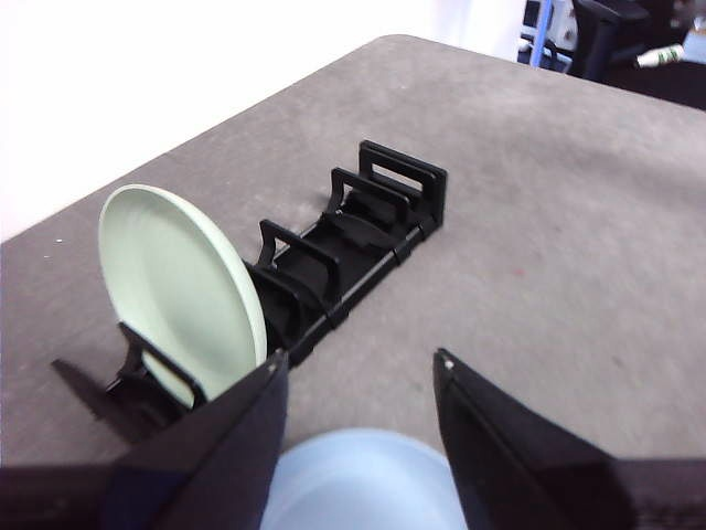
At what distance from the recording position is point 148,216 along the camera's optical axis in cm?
40.2

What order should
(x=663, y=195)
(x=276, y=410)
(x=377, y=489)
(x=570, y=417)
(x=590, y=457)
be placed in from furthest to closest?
(x=663, y=195), (x=570, y=417), (x=377, y=489), (x=276, y=410), (x=590, y=457)

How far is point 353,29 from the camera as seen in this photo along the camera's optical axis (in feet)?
3.178

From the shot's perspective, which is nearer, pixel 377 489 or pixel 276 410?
pixel 276 410

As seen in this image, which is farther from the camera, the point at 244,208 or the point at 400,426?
the point at 244,208

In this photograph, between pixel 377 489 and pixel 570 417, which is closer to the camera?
pixel 377 489

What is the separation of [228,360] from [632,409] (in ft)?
1.114

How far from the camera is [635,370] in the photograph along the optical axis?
449 millimetres

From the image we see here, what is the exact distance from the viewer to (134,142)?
711 mm

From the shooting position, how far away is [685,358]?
456 millimetres

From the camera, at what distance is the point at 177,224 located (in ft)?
1.265

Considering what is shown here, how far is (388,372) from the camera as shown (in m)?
0.464

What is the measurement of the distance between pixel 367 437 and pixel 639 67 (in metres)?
1.650

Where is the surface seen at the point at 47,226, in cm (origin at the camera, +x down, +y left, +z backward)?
(-5.0, 40.2, -64.6)

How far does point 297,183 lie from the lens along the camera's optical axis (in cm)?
68.0

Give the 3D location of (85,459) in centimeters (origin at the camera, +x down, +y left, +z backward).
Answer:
(16.4, 23.3, -42.4)

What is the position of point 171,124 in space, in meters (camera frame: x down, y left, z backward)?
(-0.210, 0.282, -0.747)

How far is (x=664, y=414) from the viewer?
41.9 cm

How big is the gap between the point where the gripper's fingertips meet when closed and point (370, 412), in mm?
321

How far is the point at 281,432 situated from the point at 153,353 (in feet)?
1.068

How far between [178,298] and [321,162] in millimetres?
348

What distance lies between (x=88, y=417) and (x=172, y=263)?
0.549 feet

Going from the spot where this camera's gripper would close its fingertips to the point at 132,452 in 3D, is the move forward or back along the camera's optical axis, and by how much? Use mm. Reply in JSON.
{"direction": "back", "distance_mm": 49}

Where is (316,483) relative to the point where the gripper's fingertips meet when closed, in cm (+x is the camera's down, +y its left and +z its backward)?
(14.3, 3.5, -25.9)

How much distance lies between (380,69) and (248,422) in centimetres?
90.4

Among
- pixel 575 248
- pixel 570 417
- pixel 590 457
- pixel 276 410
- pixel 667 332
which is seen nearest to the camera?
pixel 590 457

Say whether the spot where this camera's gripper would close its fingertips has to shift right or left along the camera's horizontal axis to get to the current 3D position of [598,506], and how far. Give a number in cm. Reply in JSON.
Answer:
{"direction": "right", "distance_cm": 2.8}
